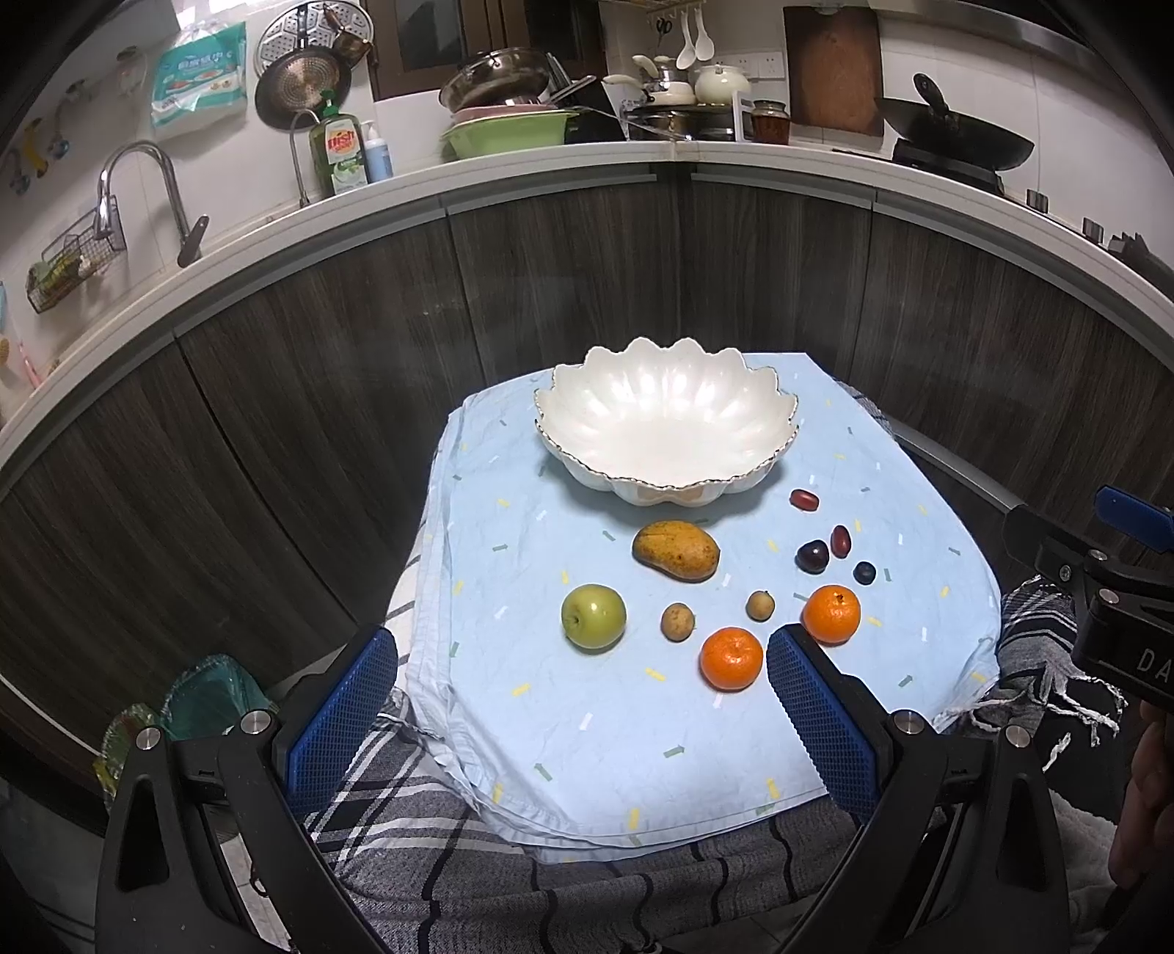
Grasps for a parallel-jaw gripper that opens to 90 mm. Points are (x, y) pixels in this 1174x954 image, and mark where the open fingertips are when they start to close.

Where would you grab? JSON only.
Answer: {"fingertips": [[648, 622], [707, 629]]}

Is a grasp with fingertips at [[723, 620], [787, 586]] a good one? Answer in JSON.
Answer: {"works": true}

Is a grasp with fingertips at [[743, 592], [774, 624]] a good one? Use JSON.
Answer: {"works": true}

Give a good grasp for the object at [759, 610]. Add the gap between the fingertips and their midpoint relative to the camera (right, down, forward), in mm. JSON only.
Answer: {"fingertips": [[734, 598], [785, 616]], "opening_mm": 44, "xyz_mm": [142, 86, 333]}

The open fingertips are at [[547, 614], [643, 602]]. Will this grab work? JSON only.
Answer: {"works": true}

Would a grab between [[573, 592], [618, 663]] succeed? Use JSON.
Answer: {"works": true}

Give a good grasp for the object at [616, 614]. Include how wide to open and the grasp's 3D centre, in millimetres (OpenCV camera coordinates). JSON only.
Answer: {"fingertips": [[552, 633], [641, 619]], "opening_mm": 69, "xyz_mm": [11, 96, 332]}

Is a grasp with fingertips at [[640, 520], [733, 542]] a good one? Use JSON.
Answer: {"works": false, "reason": "slips"}

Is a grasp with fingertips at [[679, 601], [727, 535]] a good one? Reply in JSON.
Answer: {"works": true}

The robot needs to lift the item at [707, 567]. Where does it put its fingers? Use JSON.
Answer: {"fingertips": [[629, 539], [724, 567]]}

